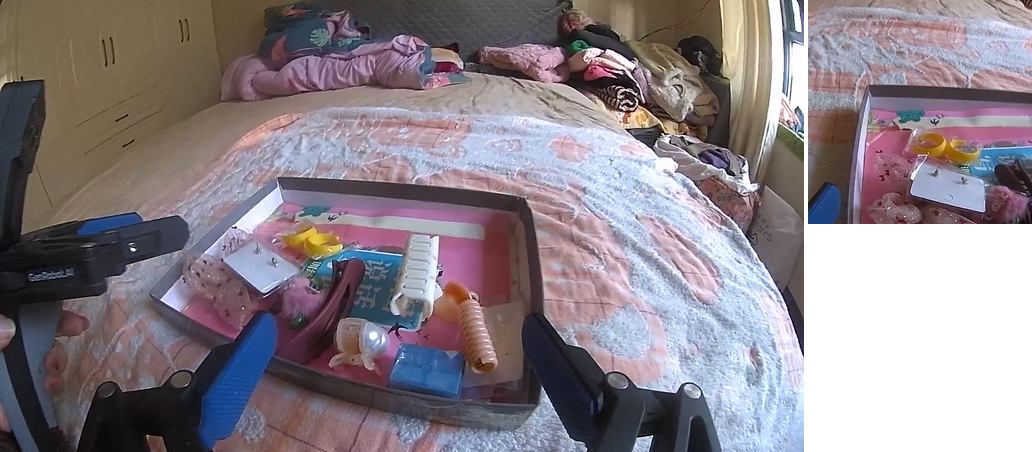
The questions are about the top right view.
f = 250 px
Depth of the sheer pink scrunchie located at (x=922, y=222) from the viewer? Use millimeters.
177 millimeters.

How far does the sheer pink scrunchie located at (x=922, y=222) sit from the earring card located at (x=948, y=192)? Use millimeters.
35 millimeters.

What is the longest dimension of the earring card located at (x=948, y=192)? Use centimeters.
7 centimeters.

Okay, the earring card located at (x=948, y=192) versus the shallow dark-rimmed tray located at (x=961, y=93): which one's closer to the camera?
The earring card.

